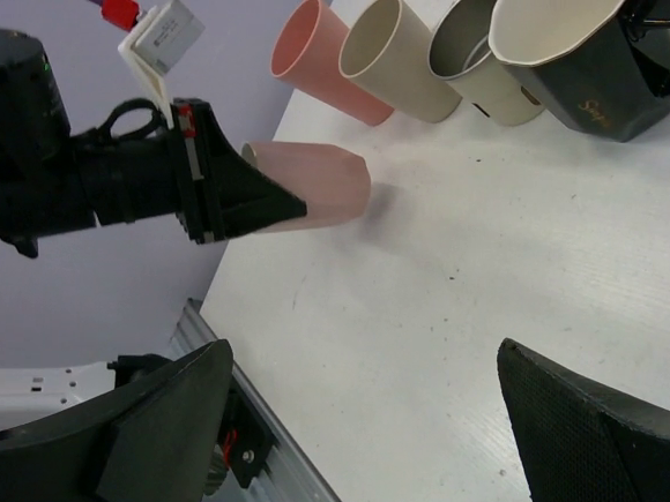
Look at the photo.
If the gripper always grabs whichever remaining object is closest to the camera, would it grab the tan cup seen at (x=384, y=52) earlier than the dark handled mug?
Answer:
no
If you reflected this image in a mirror held along its side edge, would the reflection show the dark handled mug to the right or left of the tan cup?
Answer:
left
Suppose the planner flips the frame vertically. Which side, left or right, holds the dark handled mug?
Answer:
right
Suppose a sound pulse were emitted from the camera. Which would it hit sooner, the tan cup or the dark handled mug?
Answer:
the dark handled mug
